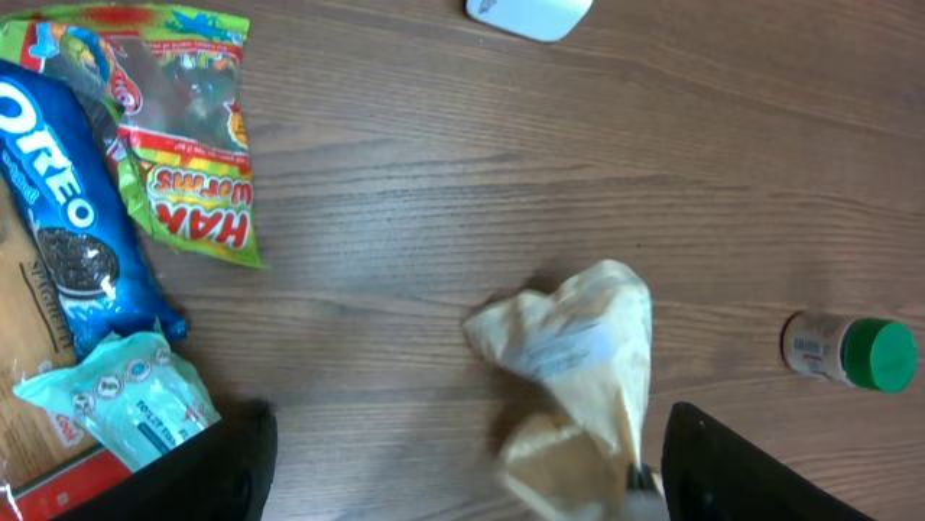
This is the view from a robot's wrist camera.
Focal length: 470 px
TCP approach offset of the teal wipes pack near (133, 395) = 5 inches
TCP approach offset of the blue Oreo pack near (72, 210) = 7 inches
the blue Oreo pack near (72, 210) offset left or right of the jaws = 9 inches left
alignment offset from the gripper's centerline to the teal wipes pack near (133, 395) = 7 inches left, 4 inches down
